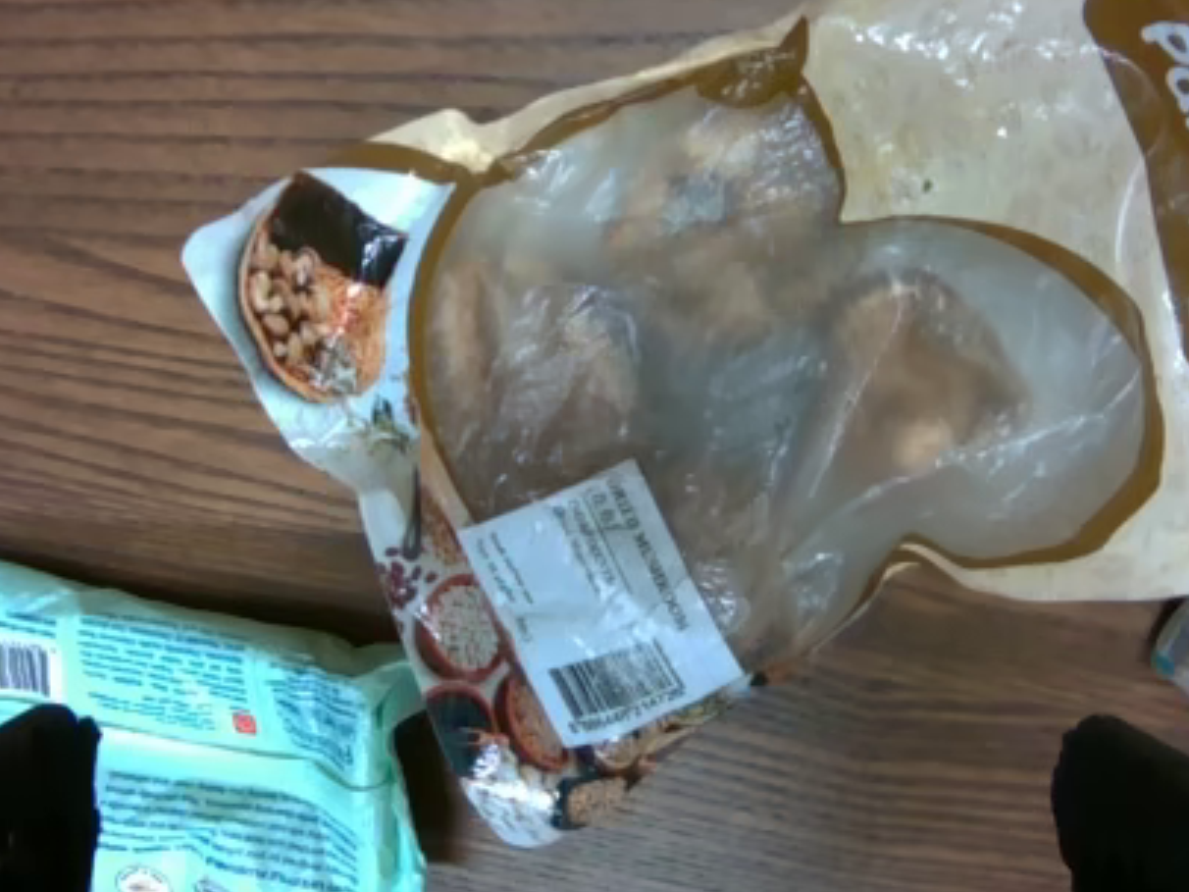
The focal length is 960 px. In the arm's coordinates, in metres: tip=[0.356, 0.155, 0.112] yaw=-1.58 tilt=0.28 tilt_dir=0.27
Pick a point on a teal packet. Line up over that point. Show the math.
Teal packet: pixel (245, 710)
Where the gripper would land: (636, 535)
Gap right in the image ~ -0.085 m
Gap up in the image ~ -0.047 m
Image right, in the arm's axes = (cos(yaw), sin(yaw)) = (cos(-1.58), sin(-1.58)) = (-0.009, -1.000)
Image up, in the arm's axes = (-sin(yaw), cos(yaw)) = (1.000, -0.009)
Move = gap right * image right + gap up * image up = -0.085 * (-0.009, -1.000) + (-0.047) * (1.000, -0.009) = (-0.046, 0.085) m
New position = tip + move = (0.356, 0.155) + (-0.046, 0.085) = (0.310, 0.240) m
Distance to move = sqrt((-0.046)**2 + 0.085**2) = 0.097 m
Lined up before moving (within 0.02 m)? 0.097 >= 0.02, so no
